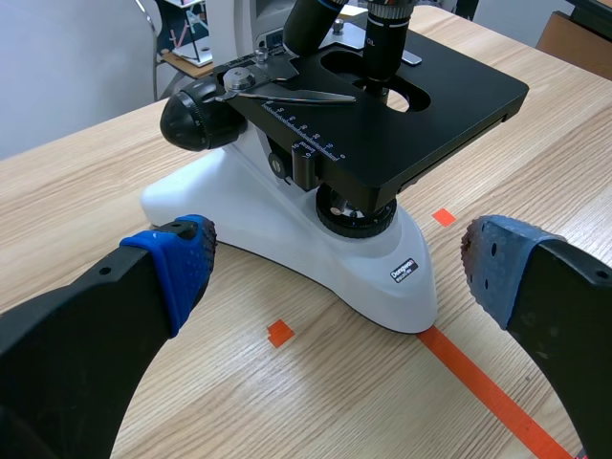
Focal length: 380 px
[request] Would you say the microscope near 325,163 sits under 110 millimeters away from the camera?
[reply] No
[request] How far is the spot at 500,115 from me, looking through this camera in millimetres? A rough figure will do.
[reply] 214 millimeters
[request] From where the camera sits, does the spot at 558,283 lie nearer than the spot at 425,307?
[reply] Yes
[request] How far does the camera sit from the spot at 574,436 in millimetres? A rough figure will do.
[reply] 279 millimeters
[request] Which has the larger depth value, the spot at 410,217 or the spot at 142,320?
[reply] The spot at 410,217
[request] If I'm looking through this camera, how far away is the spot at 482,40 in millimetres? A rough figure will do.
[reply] 676 millimeters
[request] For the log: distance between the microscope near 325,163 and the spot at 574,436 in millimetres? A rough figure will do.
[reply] 281 millimeters
